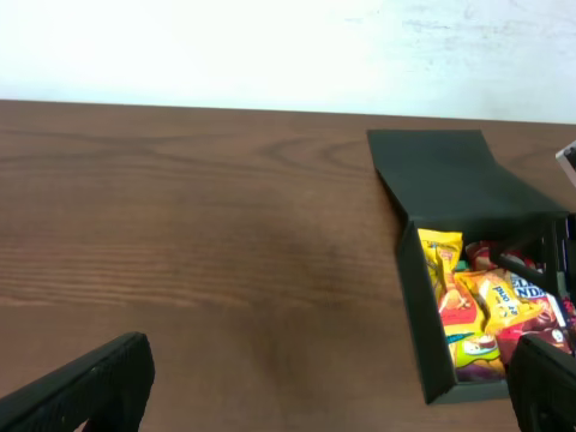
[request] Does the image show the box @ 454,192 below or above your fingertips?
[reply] above
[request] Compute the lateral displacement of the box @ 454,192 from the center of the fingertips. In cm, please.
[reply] right by 16.4 cm
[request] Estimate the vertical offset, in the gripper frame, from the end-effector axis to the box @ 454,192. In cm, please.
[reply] down by 12.2 cm
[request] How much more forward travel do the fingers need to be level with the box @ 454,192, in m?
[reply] about 0.399 m
